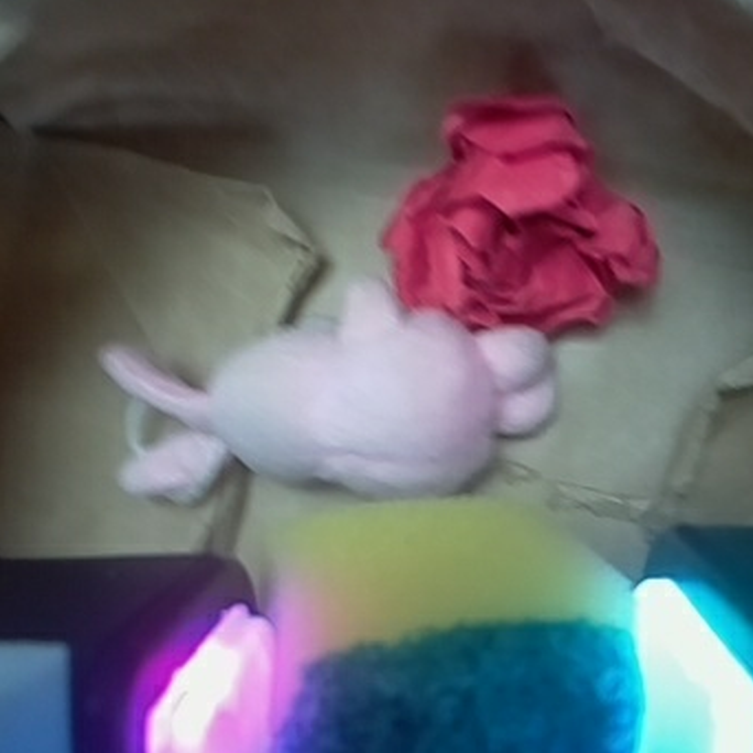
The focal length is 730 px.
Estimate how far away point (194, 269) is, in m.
0.196
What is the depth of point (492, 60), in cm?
16.7
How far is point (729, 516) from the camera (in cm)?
17.7
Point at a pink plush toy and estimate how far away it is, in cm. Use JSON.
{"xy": [388, 404], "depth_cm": 15.3}
